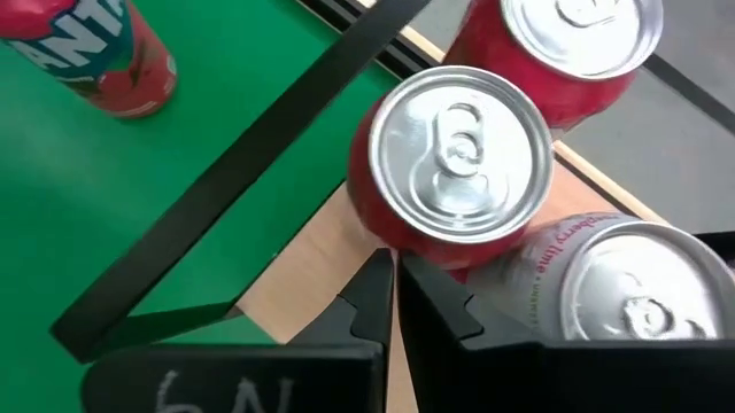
Question: Between point <233, 366> and the black rod @ <231, 195>, which is at greater depth?
Answer: the black rod @ <231, 195>

Question: what is distance of point <517, 291> to the camera
Give it in inches. Round it.
Answer: 5 inches

Question: I'd like the distance from the camera to the pale pink can @ <620, 299>. Give it in inches. Round it.
Answer: 4 inches

Question: The red can @ <459, 162> — depth, in inches? Round it.
Answer: 4 inches

Question: depth from camera for point <640, 293>
Give it in inches. Round it.
Answer: 4 inches

Question: Along the viewing direction, how far away is point <389, 146>, in inches? Round it.
Answer: 4 inches

Question: I want to know how far point <410, 233> is from the camera. Give it in inches. Round it.
Answer: 4 inches

Question: Is point <652, 256> out past 2 inches from the camera? Yes or no?
Answer: yes

